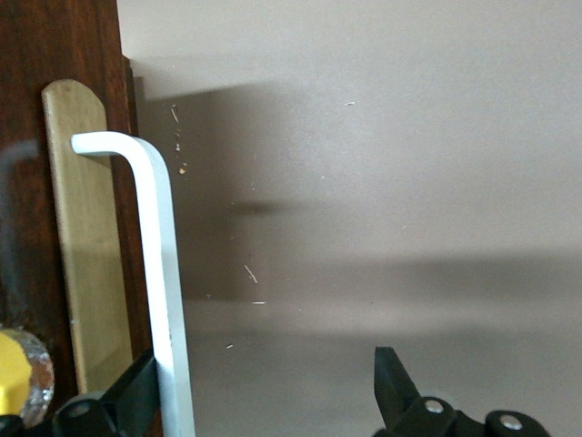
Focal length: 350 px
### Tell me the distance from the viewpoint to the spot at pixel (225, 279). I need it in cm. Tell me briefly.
The camera is 28.6 centimetres from the spot at pixel (225, 279).

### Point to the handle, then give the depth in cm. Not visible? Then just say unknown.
(163, 273), 13.2 centimetres

